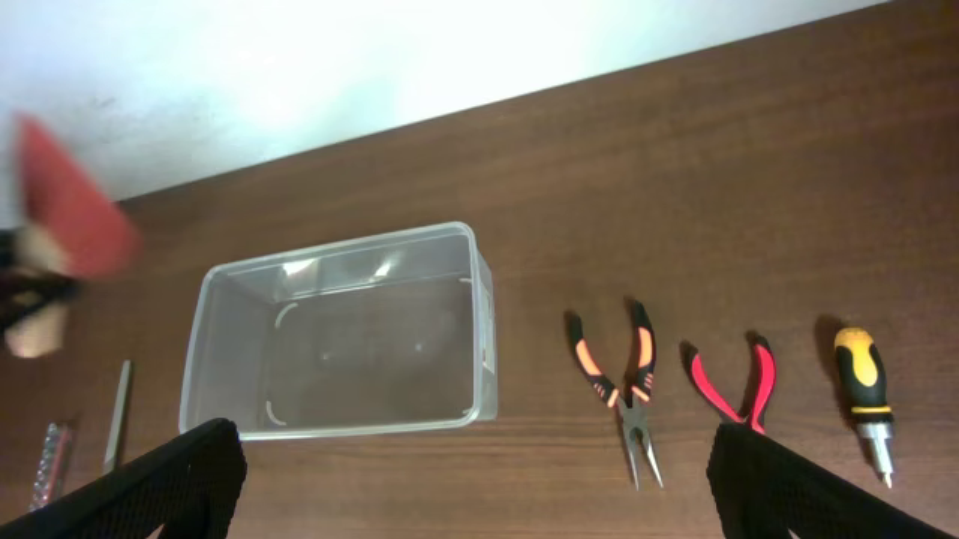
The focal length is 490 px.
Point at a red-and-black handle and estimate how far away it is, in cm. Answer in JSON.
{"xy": [597, 379], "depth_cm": 45.0}
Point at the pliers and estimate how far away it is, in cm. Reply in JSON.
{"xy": [634, 397], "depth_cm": 43.8}
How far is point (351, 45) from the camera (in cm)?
53.3
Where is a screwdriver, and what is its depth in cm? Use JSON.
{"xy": [857, 352], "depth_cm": 38.3}
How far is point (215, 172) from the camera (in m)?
0.739
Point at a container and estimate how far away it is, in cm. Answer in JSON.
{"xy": [345, 336], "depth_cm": 56.9}
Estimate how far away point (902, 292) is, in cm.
41.4
